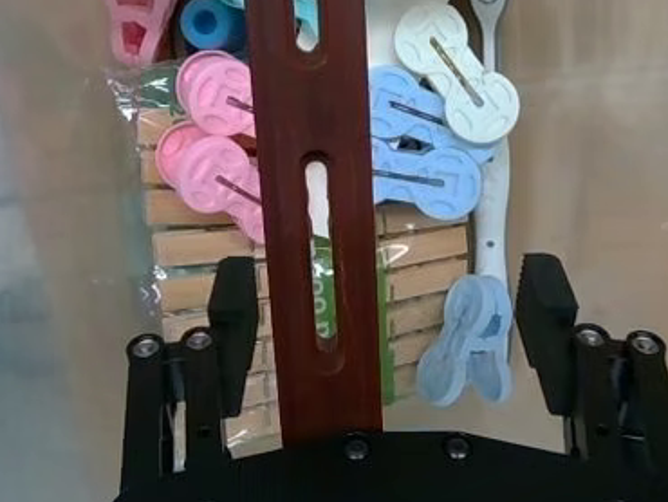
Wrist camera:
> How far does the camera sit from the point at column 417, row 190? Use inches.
9.6
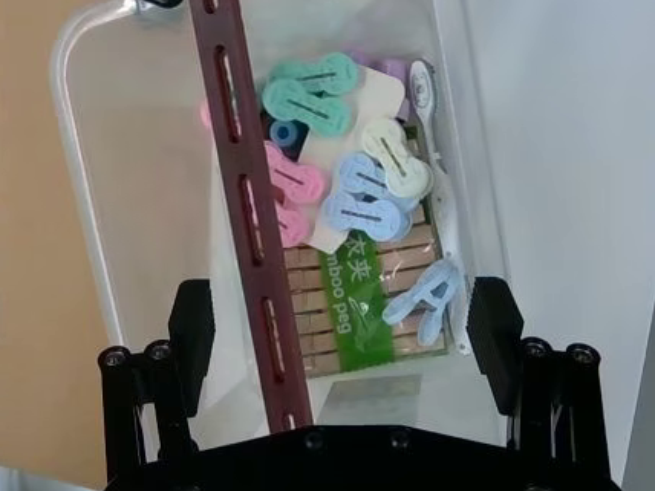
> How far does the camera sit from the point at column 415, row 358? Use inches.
15.9
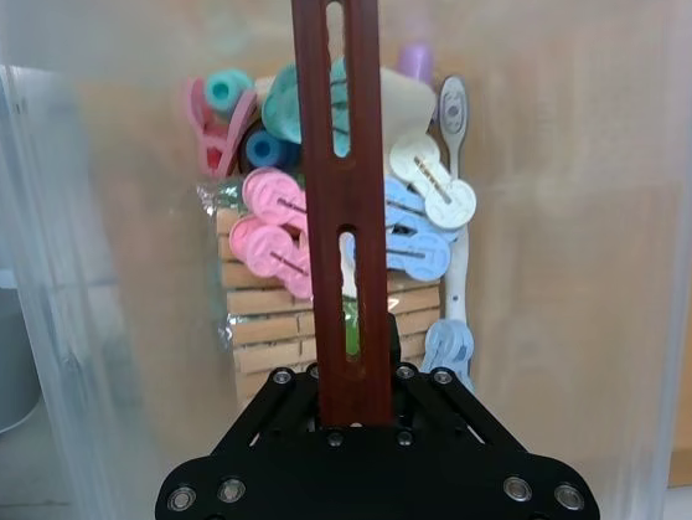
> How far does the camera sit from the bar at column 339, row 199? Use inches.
5.0
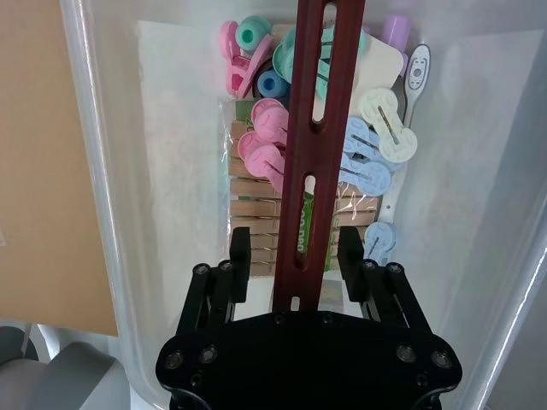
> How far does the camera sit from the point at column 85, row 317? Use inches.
18.1
